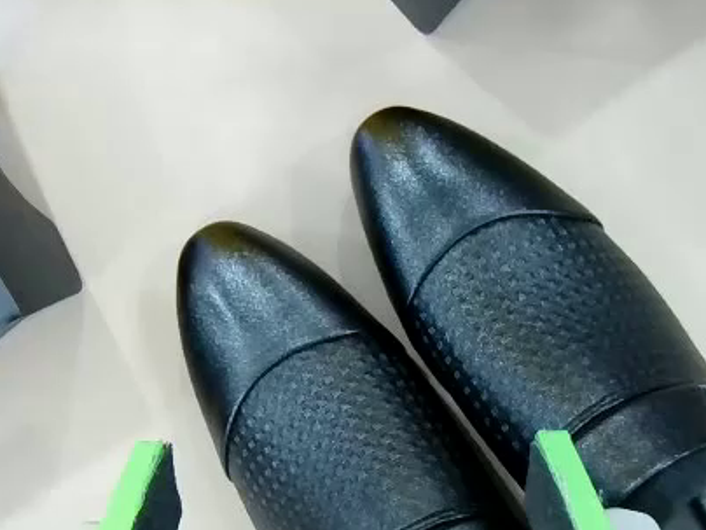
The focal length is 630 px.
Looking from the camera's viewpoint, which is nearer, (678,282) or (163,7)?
(678,282)

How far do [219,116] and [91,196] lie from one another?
2.77 inches

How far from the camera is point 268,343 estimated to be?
0.212m

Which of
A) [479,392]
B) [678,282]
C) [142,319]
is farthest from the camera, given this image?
[142,319]

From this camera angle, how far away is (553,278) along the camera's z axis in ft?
0.643

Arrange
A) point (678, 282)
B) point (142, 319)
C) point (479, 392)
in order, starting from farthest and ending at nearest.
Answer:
1. point (142, 319)
2. point (678, 282)
3. point (479, 392)

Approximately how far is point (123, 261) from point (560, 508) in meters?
0.219

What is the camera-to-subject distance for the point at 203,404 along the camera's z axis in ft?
0.747

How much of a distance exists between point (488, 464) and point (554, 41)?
0.185 meters

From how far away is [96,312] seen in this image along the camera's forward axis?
0.267 meters

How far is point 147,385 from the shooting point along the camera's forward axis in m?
0.260

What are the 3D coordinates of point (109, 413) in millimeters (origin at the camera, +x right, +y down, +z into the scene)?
(-107, 65, 260)

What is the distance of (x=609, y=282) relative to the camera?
0.197 m

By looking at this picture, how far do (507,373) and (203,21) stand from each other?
214 mm

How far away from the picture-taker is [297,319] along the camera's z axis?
21.4 cm

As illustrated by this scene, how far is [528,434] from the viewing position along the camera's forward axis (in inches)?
6.90

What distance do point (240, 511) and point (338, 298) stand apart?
10.3cm

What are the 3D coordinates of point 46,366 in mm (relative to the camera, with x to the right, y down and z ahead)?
(-141, 46, 266)

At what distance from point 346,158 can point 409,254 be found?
0.223ft

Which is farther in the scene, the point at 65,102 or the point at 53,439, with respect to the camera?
the point at 65,102

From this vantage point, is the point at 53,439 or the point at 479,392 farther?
the point at 53,439

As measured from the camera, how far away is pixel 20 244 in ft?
0.778

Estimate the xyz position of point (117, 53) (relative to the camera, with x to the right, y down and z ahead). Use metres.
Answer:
(-0.115, -0.104, 0.286)
